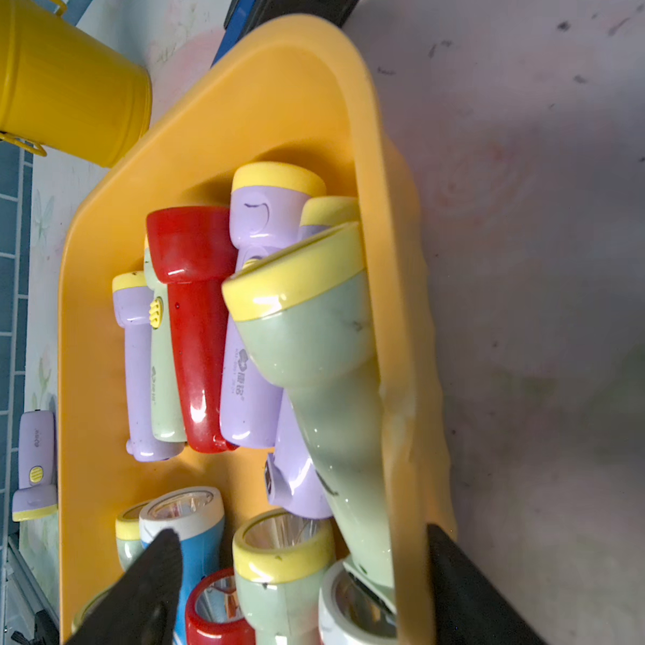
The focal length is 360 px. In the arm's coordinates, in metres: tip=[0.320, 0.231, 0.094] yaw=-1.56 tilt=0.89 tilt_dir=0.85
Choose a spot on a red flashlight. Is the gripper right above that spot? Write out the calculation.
Red flashlight: pixel (193, 249)
Where the gripper would land: (338, 517)
Error right in the picture ≈ -0.083 m
Error up in the picture ≈ 0.094 m
Picture right, in the arm's axes = (cos(yaw), sin(yaw)) = (cos(-1.56), sin(-1.56)) = (0.011, -1.000)
Picture up, in the arm's axes = (-sin(yaw), cos(yaw)) = (1.000, 0.011)
Move = error right × picture right + error up × picture up = -0.083 × (0.011, -1.000) + 0.094 × (1.000, 0.011) = (0.093, 0.084) m
New position = tip + move = (0.320, 0.231) + (0.093, 0.084) = (0.413, 0.315) m
Length of the move = √(0.093² + 0.084²) = 0.125 m
Lined up (within 0.02 m)? 0.125 ≥ 0.02, so no
